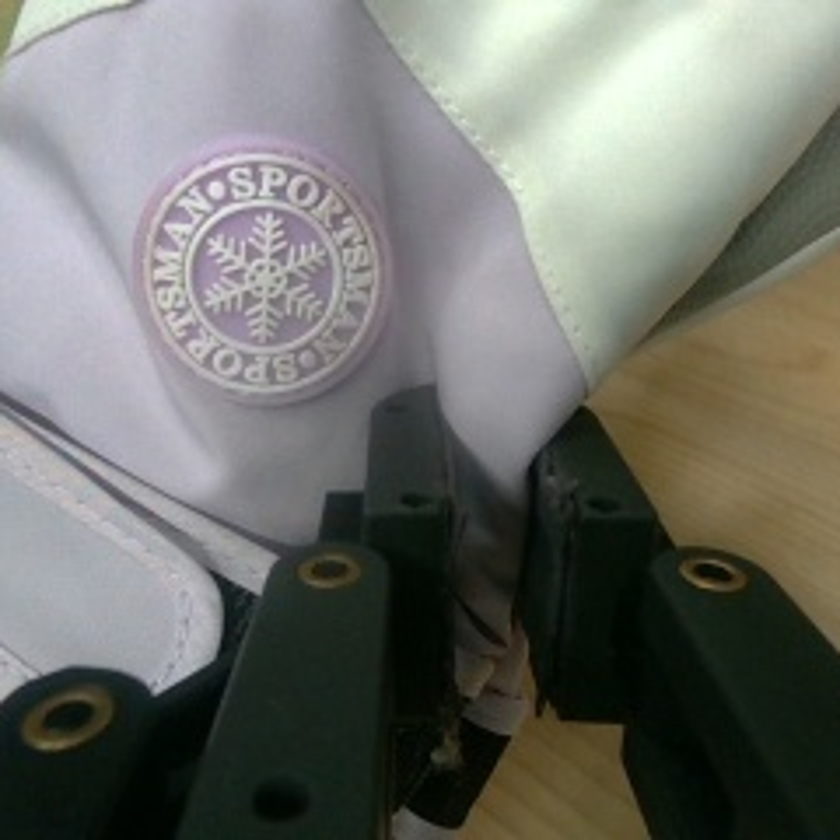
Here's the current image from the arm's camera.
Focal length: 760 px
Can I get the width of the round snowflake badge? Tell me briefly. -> About 0.028 meters, judging by the image.
